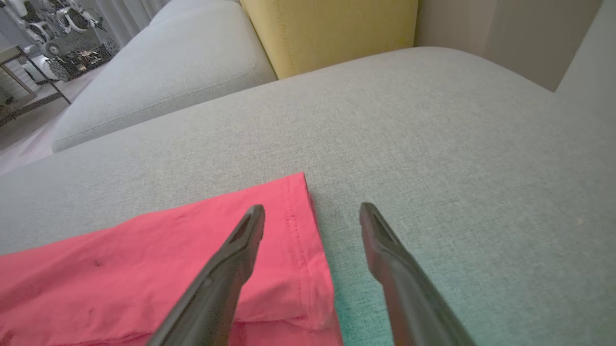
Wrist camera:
1. what depth is the spot at 560,300 at
Measure in centimetres.
Roughly 12.4 cm.
2. what depth is the red hem at 299,230 at
Measure in centimetres.
Roughly 14.7 cm.
3. what depth is the spot at 525,53 at
Measure in centimetres.
Roughly 41.2 cm.
4. what depth is the spot at 246,256 at
Measure in centimetres.
Roughly 8.4 cm.
5. what depth is the spot at 155,176 at
Measure in centimetres.
Roughly 24.4 cm.
6. what depth is the spot at 420,111 at
Measure in centimetres.
Roughly 24.4 cm.
